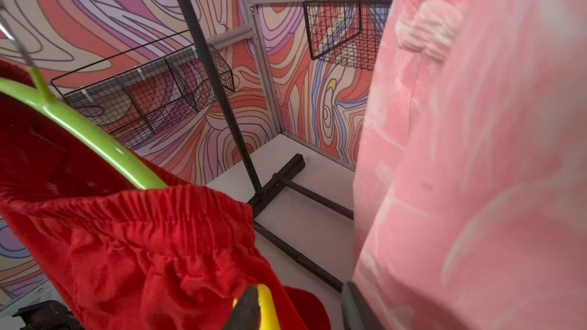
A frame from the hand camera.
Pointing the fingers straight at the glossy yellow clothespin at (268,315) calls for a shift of 14 millimeters left and 14 millimeters down.
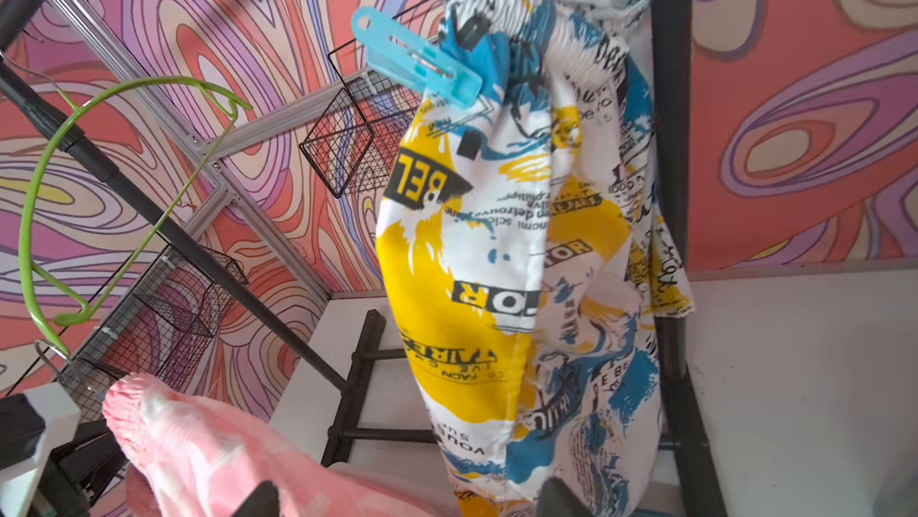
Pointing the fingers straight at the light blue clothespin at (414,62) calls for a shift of 1 millimeter right and 93 millimeters up.
